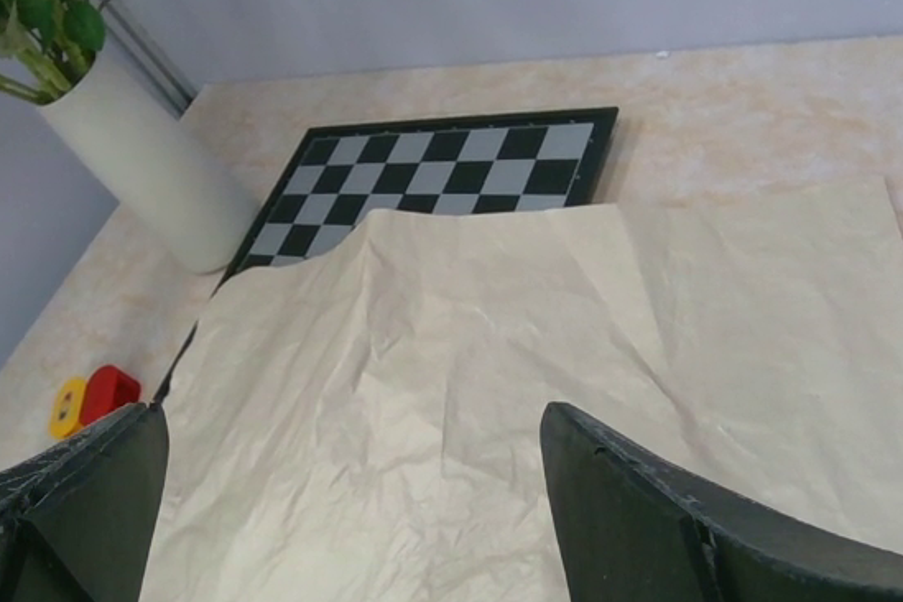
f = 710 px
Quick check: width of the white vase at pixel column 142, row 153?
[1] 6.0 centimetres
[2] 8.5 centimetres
2

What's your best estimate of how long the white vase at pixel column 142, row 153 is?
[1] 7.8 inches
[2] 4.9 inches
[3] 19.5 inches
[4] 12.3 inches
1

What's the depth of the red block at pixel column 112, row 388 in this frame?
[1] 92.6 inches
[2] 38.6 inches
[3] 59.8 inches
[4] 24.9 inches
4

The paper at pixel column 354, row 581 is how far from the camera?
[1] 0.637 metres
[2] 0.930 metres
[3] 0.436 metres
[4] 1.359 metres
3

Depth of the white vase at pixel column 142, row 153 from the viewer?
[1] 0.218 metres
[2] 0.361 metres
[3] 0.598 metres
3

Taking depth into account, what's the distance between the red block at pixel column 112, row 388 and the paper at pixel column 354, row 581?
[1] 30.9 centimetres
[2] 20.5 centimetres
1

